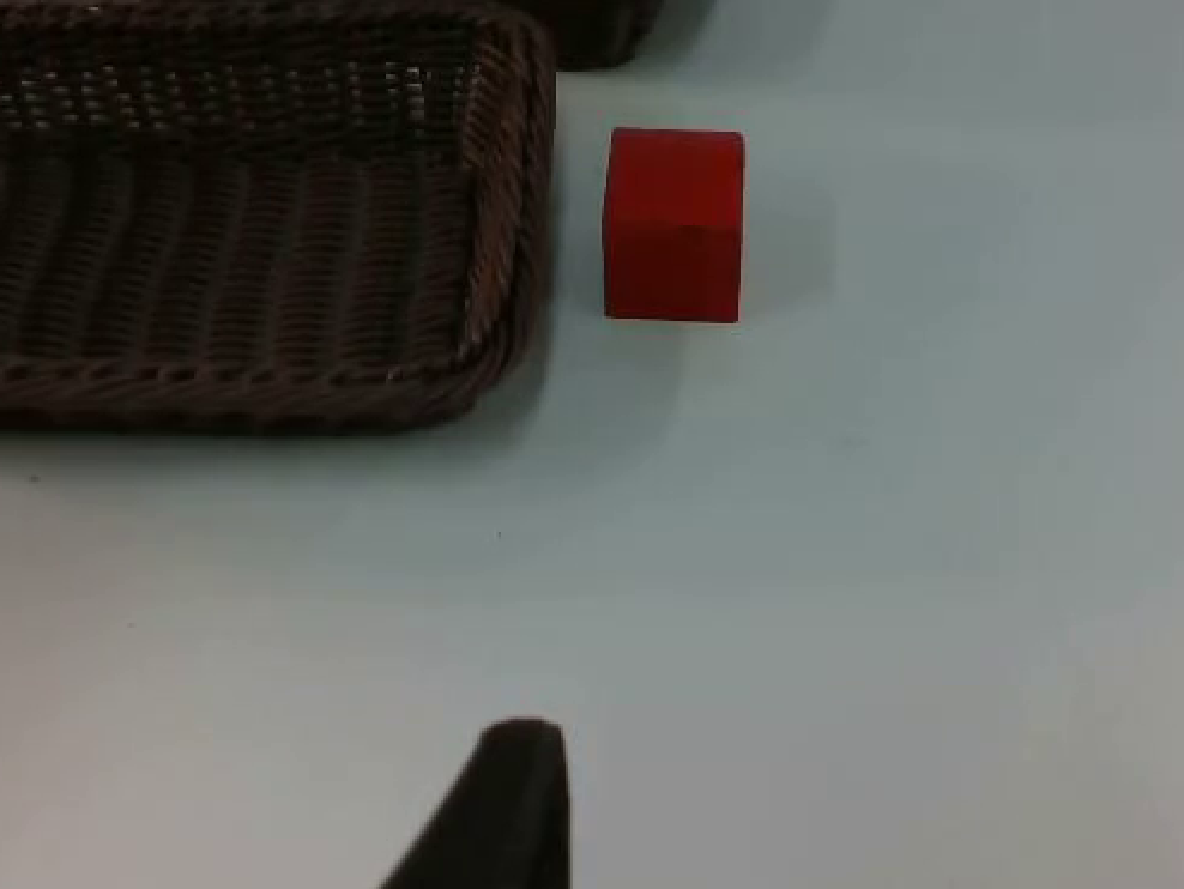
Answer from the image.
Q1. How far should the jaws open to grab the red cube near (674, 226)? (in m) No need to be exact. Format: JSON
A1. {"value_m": 0.05}

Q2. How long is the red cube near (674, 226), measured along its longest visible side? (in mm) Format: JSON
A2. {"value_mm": 66}

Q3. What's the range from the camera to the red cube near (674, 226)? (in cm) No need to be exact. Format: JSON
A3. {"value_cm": 49}

